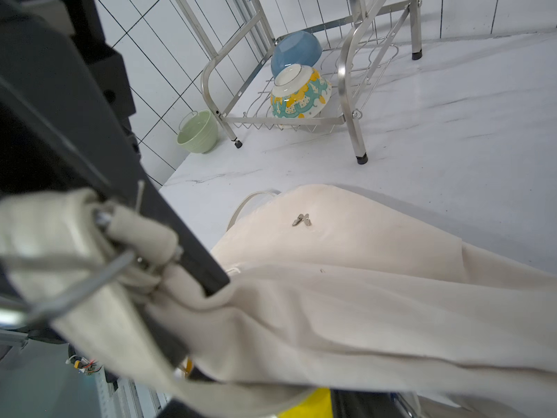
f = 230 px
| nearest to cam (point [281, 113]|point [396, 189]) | Point [396, 189]. |
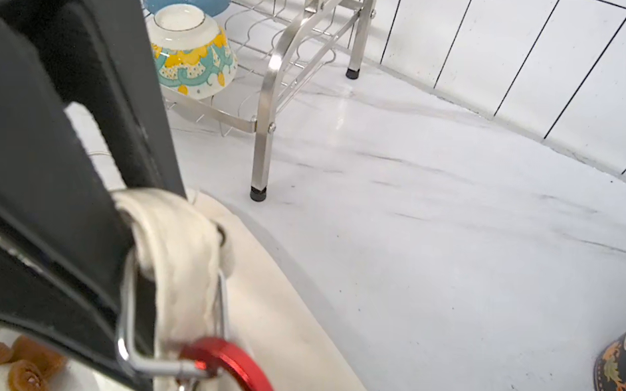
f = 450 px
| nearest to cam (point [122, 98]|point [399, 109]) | Point [122, 98]. |
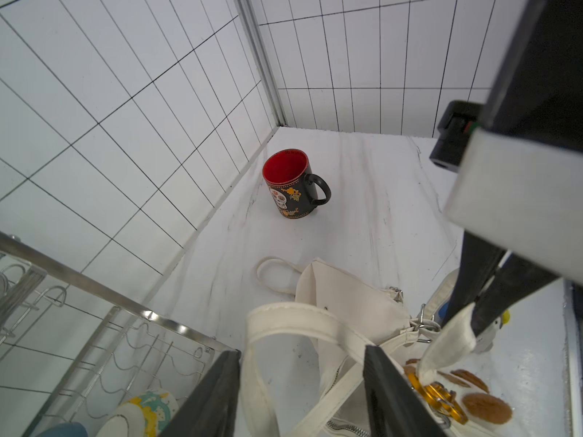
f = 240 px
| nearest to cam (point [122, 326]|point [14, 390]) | Point [14, 390]. |
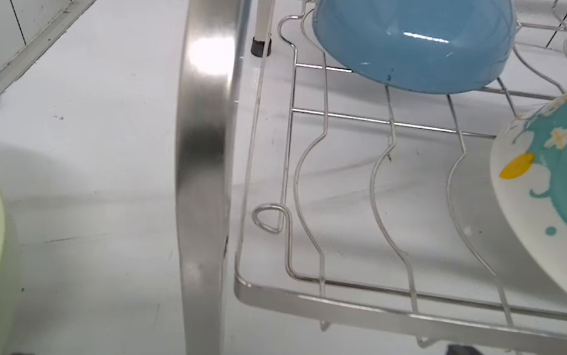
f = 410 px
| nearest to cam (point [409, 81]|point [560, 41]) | Point [409, 81]. |
